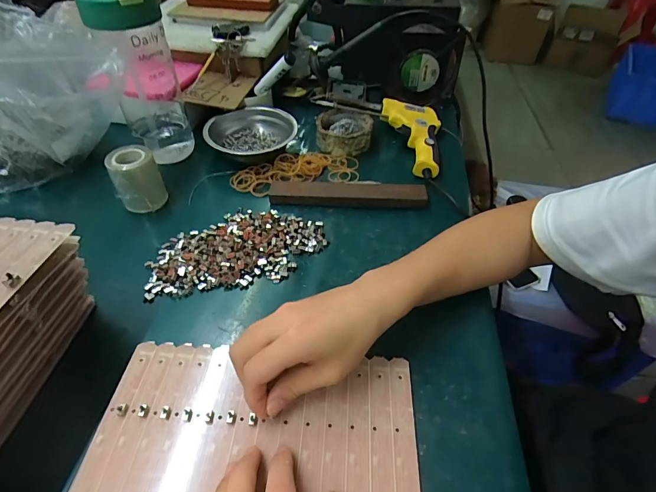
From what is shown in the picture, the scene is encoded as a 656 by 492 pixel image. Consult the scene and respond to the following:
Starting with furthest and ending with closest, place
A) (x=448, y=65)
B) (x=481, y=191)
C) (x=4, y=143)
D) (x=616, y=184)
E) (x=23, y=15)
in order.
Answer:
1. (x=481, y=191)
2. (x=448, y=65)
3. (x=4, y=143)
4. (x=23, y=15)
5. (x=616, y=184)

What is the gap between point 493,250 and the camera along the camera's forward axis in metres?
0.35

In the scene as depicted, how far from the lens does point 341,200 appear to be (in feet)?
1.52

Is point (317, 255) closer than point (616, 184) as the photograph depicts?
No

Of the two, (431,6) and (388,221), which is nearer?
(388,221)

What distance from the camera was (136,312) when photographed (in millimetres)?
366

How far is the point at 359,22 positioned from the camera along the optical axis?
2.207ft

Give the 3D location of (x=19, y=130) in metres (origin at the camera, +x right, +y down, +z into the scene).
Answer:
(-0.379, -0.142, 0.454)

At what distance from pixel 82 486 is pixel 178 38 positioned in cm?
65.1

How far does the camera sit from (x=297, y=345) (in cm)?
25.2

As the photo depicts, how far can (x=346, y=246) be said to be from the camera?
0.42 m

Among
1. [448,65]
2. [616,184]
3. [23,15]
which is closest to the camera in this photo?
[616,184]

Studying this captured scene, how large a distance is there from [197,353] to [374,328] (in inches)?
6.35

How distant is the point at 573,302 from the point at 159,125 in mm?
857

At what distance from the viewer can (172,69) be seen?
1.570 feet

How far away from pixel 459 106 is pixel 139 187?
0.53 metres

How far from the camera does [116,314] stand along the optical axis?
1.203 feet

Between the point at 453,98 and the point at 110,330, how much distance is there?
23.62 inches

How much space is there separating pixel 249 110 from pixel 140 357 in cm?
40.2

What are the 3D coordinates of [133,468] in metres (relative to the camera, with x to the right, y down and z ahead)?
(-0.139, 0.158, 0.265)

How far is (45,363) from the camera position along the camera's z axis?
0.31m

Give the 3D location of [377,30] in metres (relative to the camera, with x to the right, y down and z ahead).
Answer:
(0.077, -0.337, 0.579)

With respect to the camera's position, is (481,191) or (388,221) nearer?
(388,221)
